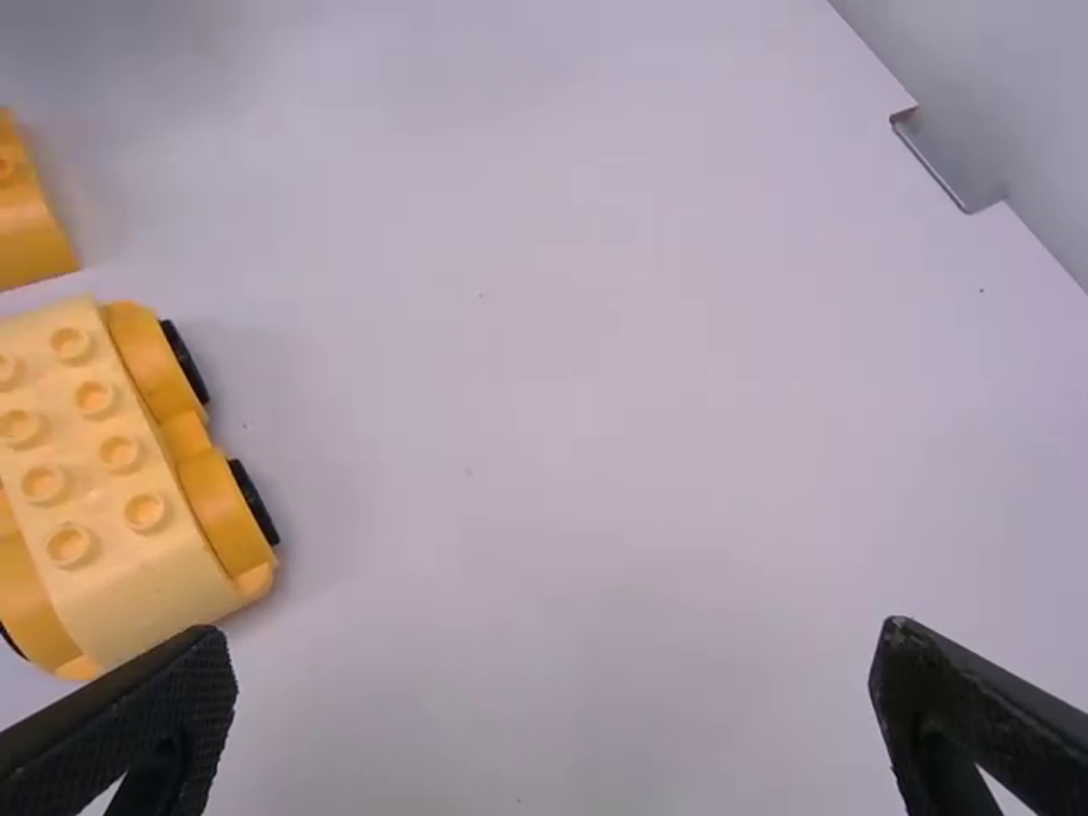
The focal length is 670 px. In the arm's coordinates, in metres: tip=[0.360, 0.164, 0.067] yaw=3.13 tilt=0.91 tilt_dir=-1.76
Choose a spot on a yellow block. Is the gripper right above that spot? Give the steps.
Yellow block: at (36, 250)
Spot straight below the gripper: (466, 694)
Error right in the image ≈ -0.138 m
Error up in the image ≈ 0.122 m
Image right, in the arm's axes = (cos(yaw), sin(yaw)) = (cos(3.13), sin(3.13)) = (-1.000, 0.012)
Image up, in the arm's axes = (-sin(yaw), cos(yaw)) = (-0.012, -1.000)
Move = error right · image right + error up · image up = -0.138 · (-1.000, 0.012) + 0.122 · (-0.012, -1.000) = (0.137, -0.124) m
New position = tip + move = (0.360, 0.164) + (0.137, -0.124) = (0.497, 0.040) m
Distance to move = √(0.137² + (-0.124)²) = 0.185 m
Lined up (within 0.02 m)? 0.185 ≥ 0.02, so no
